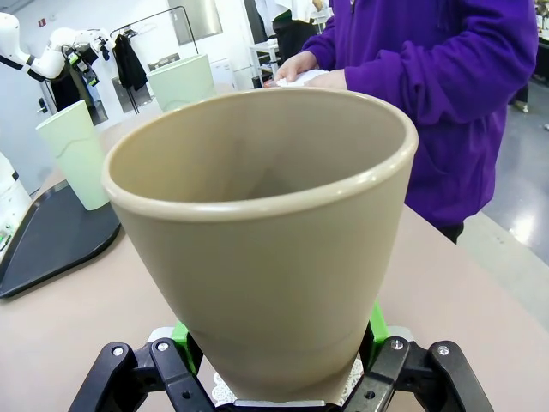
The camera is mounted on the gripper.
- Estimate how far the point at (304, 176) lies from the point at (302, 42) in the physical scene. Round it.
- approx. 89 inches
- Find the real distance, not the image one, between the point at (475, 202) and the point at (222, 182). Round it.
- approx. 20 inches
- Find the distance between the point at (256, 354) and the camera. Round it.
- approx. 3 inches
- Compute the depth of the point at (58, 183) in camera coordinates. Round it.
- approx. 22 inches
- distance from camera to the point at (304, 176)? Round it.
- approx. 5 inches
